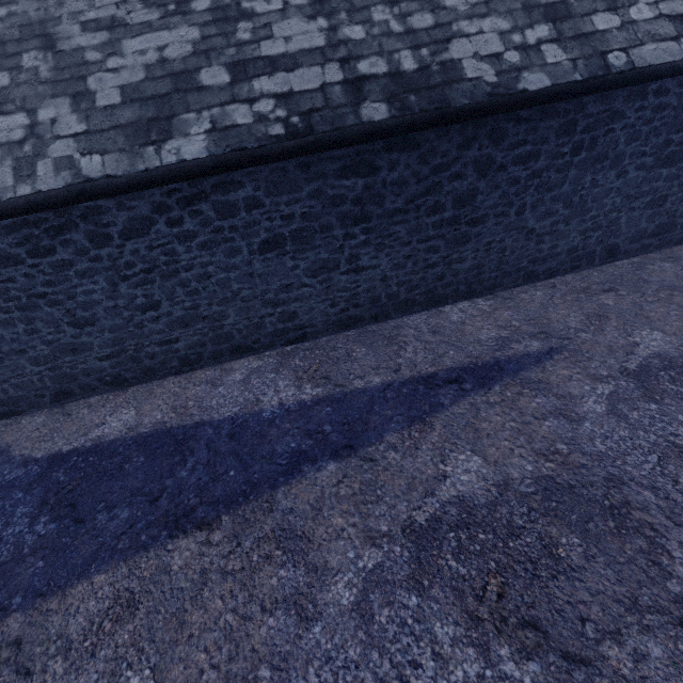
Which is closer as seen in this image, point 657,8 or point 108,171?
point 108,171

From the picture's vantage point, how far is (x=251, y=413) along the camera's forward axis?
4629 millimetres

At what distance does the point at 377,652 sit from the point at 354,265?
4.33 meters

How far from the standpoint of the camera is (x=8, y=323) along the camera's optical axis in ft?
14.9

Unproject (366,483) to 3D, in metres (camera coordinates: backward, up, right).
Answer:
(-3.57, -1.49, 0.26)

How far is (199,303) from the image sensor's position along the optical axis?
195 inches

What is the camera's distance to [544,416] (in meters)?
3.88

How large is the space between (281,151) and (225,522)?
4.09m

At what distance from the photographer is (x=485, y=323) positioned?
212 inches

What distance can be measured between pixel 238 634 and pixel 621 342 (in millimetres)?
5495

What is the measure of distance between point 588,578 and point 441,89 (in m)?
5.16

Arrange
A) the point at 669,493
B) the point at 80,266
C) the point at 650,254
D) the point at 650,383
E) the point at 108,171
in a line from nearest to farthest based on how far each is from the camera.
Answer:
1. the point at 669,493
2. the point at 108,171
3. the point at 650,383
4. the point at 80,266
5. the point at 650,254

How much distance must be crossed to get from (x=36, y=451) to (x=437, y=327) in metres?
6.04

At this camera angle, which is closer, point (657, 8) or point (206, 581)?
point (206, 581)

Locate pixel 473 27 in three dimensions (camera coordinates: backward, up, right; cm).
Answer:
(-432, 398, 167)

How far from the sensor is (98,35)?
13.6 feet

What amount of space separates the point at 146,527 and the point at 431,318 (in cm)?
475

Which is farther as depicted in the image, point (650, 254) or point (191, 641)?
point (650, 254)

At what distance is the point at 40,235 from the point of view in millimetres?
4059

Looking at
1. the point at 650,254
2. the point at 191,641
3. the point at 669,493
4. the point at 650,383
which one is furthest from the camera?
the point at 650,254

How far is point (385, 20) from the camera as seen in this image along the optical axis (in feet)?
14.1

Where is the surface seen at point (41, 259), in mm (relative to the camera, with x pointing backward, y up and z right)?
(-4207, 1006, -3701)

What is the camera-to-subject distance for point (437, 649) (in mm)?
2480
